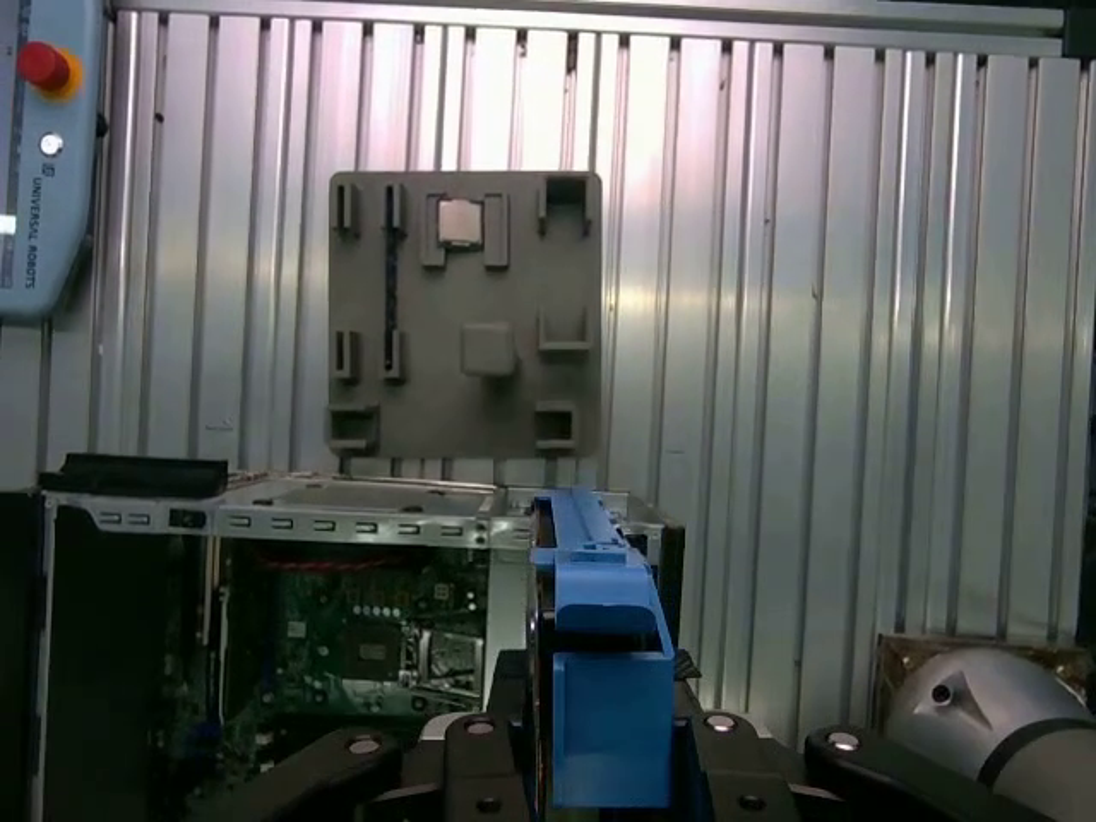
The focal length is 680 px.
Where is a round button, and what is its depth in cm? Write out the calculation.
Position in the image: (43, 67)
Edge pixels: (34, 86), (54, 47)
Span in pixels = sqrt((54 - 34)^2 + (86 - 47)^2) = 44 px
Real span ≈ 3.1 cm
Depth = focal length * real span / span in pixels = 680 * 3.1 / 44 = 47.9 cm
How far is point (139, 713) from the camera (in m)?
0.475
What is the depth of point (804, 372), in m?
0.528
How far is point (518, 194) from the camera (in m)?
0.517
